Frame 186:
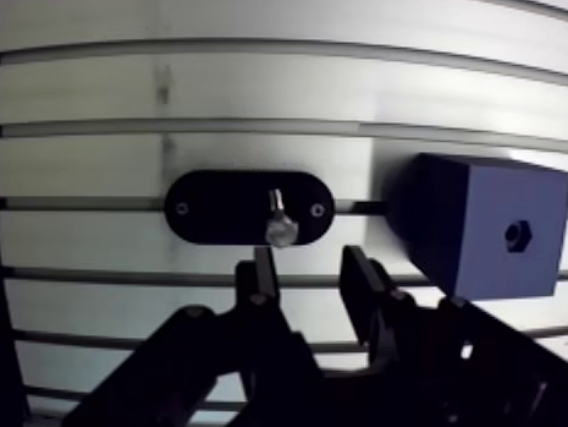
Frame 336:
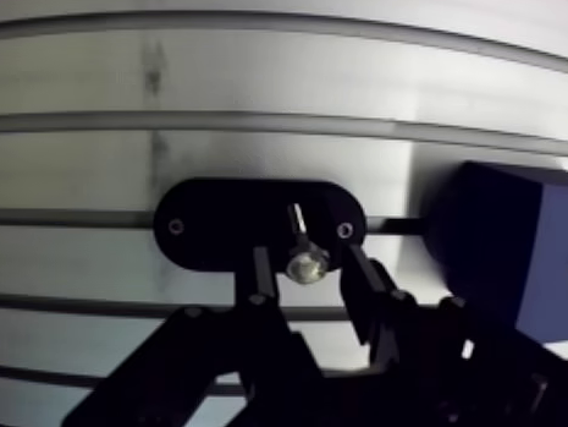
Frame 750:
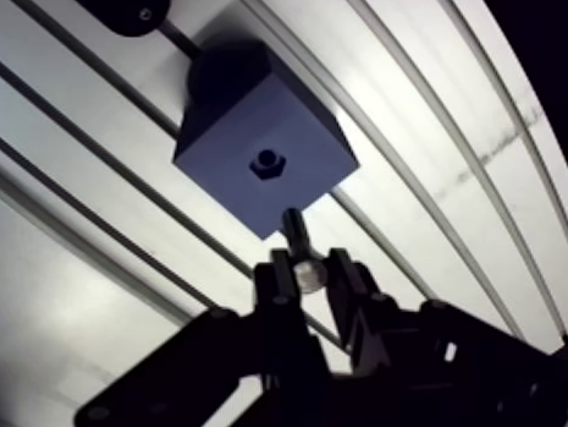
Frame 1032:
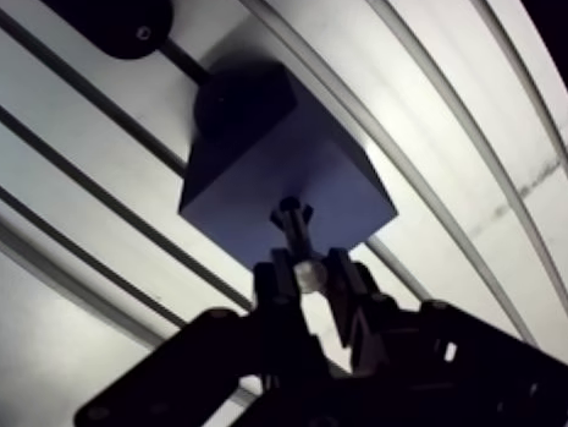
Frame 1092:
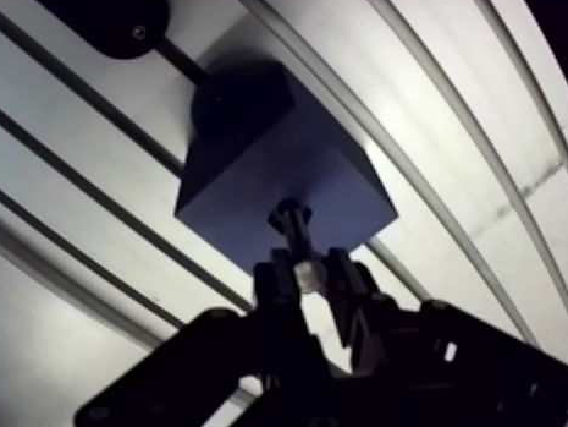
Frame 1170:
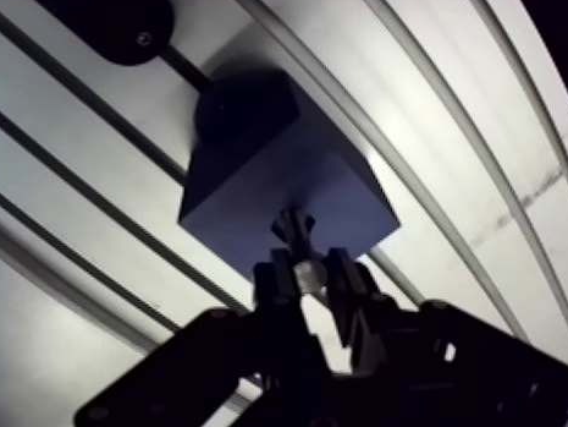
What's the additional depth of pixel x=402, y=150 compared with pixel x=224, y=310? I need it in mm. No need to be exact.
Approximately 146 mm.

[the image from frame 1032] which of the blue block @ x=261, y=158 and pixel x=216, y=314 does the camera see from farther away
The blue block @ x=261, y=158.

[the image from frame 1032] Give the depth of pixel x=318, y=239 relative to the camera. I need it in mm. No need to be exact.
Approximately 226 mm.

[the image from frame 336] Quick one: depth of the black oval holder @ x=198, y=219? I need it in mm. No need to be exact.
Approximately 218 mm.

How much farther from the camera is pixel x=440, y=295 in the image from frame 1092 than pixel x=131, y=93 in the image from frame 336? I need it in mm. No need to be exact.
135 mm.

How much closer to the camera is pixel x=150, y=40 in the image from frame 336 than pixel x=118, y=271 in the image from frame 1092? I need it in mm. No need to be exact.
102 mm.

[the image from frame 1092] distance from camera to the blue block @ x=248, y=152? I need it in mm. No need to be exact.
Approximately 194 mm.

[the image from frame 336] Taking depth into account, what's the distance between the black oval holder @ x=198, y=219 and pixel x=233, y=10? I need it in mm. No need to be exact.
Approximately 102 mm.

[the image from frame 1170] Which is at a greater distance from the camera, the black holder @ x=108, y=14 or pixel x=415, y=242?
Pixel x=415, y=242.

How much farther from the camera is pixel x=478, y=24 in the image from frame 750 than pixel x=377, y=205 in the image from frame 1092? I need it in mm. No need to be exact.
74 mm.

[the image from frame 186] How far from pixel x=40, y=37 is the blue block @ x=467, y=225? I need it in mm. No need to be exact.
Approximately 279 mm.

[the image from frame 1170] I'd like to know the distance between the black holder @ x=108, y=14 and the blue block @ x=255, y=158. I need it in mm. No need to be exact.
Approximately 108 mm.

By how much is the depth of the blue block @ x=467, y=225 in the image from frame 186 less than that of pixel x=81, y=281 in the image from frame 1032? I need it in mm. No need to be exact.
84 mm.

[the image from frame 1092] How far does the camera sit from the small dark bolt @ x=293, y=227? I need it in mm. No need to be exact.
Approximately 194 mm.

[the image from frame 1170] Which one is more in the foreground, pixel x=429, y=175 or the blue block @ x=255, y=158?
The blue block @ x=255, y=158.

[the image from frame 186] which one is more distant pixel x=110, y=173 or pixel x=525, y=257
Pixel x=110, y=173.

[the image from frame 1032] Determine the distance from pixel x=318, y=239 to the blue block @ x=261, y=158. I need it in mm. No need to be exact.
Approximately 51 mm.

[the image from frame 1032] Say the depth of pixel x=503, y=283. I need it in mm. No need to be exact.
Approximately 352 mm.

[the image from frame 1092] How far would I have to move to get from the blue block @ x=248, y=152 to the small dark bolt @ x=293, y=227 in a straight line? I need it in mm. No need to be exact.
Approximately 37 mm.

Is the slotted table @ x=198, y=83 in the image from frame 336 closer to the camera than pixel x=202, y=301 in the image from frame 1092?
Yes.

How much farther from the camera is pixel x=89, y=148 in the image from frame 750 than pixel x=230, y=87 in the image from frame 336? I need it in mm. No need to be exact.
97 mm.

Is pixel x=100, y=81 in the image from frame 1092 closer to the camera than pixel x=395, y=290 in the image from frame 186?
No.

